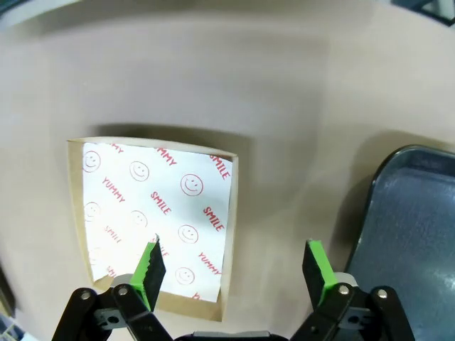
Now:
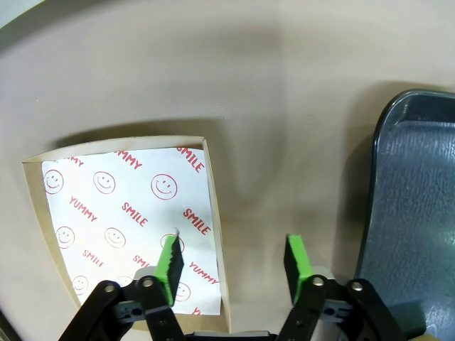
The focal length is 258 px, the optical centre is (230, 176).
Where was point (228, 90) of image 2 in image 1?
[262, 116]
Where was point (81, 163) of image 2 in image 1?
[121, 150]
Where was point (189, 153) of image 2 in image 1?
[219, 161]
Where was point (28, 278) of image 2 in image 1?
[40, 241]
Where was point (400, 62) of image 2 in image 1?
[412, 116]
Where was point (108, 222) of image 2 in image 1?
[135, 205]
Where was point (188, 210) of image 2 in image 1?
[208, 208]
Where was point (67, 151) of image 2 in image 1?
[110, 139]
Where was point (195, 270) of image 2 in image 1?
[202, 259]
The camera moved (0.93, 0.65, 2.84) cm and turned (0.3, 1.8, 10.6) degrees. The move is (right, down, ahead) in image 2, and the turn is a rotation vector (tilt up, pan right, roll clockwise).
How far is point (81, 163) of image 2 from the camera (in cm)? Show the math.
Same point in image 1: (121, 150)
Lens distortion: too large to triangulate
Depth ≈ 15.5 cm
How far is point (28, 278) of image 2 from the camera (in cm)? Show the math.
Same point in image 1: (40, 241)
Lens distortion: too large to triangulate
Depth ≈ 21.0 cm
